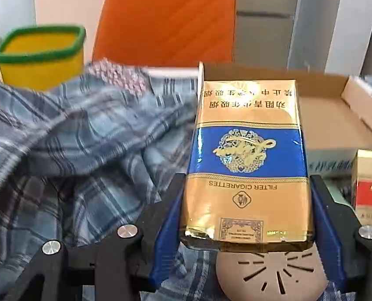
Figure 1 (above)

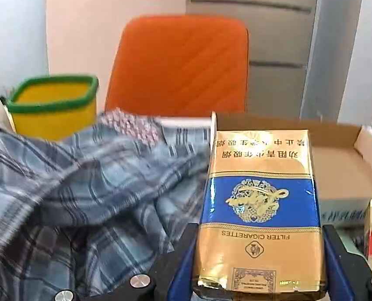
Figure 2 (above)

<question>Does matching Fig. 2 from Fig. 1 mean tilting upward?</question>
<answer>yes</answer>
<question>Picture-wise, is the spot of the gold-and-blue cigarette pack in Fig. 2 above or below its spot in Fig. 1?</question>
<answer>below</answer>
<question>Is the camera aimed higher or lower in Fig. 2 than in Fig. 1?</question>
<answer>higher</answer>
